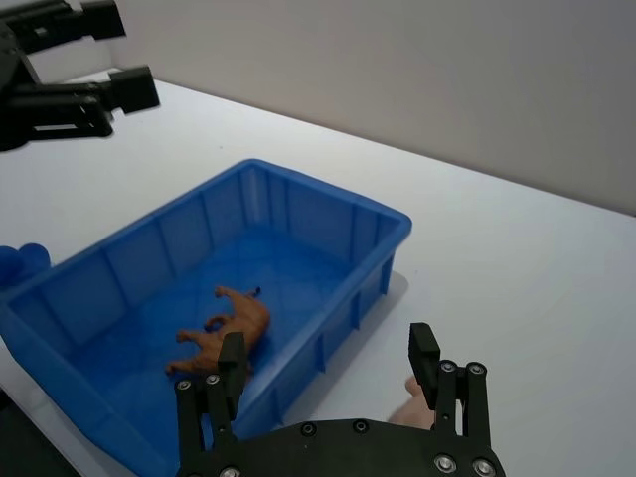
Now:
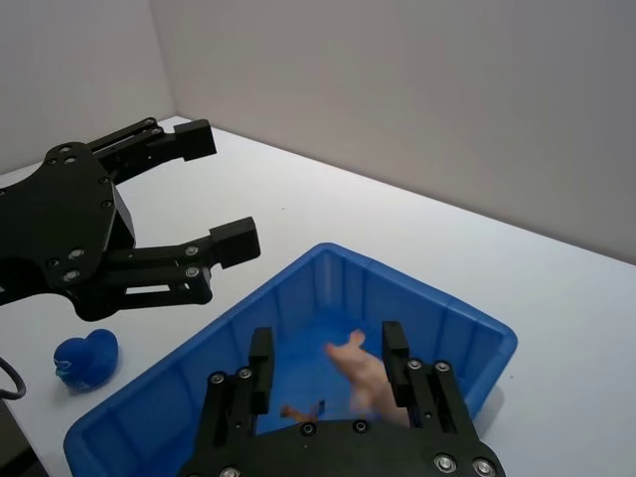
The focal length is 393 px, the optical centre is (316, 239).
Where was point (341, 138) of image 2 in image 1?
[276, 84]
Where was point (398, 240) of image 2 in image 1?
[327, 171]
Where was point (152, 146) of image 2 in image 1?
[59, 19]
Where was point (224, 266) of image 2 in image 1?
[125, 112]
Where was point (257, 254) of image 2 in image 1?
[159, 103]
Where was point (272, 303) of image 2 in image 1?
[199, 209]
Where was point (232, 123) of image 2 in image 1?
[174, 75]
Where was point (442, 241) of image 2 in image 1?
[367, 172]
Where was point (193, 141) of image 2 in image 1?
[100, 18]
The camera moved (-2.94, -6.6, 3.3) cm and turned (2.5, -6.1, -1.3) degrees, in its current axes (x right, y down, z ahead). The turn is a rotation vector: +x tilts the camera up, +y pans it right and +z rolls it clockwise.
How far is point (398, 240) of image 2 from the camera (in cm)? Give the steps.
Match in image 1: (327, 171)
Lens distortion: small
Without the rotation = (327, 171) rotated by (-2.5, 6.1, 1.3) degrees = (370, 189)
Shift in y = 189 - 240 = -51 px
Pixels from centre = 189 - 239 = -50 px
Depth = (focal length × move down - pixels from centre × move ahead) / shift = (393 × (-6.6) - (-50) × 3.3) / (-51) = (-2593.8 - (-165)) / (-51) = -2428.8 / (-51) = 47.6 cm
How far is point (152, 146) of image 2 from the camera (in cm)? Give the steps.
Match in image 1: (59, 19)
Lens distortion: small
Without the rotation = (59, 19) rotated by (-2.5, 6.1, 1.3) degrees = (124, 48)
Shift in y = 48 - 146 = -98 px
Pixels from centre = 48 - 239 = -191 px
Depth = (focal length × move down - pixels from centre × move ahead) / shift = (393 × (-6.6) - (-191) × 3.3) / (-98) = (-2593.8 - (-630.3)) / (-98) = -1963.5 / (-98) = 20.0 cm
